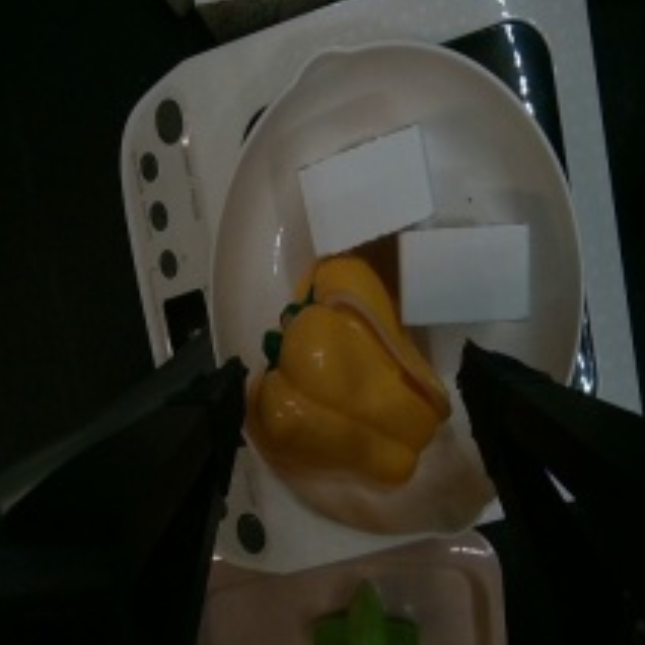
Give me the range from the camera to the surface at x=53, y=86. Give it in cm. Reply in plain English. Looks like 21.5 centimeters.
need distance the surface at x=372, y=606 to the surface at x=567, y=132
Give it in cm. Reply in plain English. They're about 16.8 centimeters apart.
closer to camera: the surface at x=594, y=381 or the surface at x=372, y=606? Reply in plain English. The surface at x=594, y=381 sits closer.
Does the surface at x=165, y=34 lie beyond 29 centimeters of the camera? Reply YES or NO. NO.
